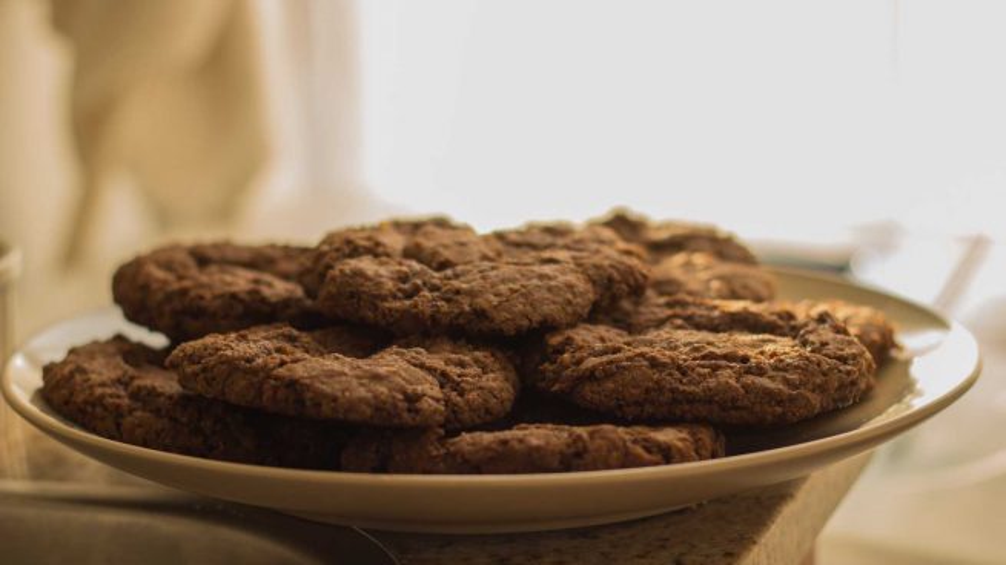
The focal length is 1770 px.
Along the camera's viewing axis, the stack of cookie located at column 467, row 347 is 44.2 centimetres out.
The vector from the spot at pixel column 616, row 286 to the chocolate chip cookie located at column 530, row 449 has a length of 8.8 centimetres.
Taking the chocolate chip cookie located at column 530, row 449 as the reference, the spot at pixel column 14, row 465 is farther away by 13.2 centimetres.
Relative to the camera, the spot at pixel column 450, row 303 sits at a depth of 44.6 centimetres.
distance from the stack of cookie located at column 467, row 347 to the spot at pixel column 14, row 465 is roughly 16.8 centimetres
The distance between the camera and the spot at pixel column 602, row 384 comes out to 42.8 centimetres.
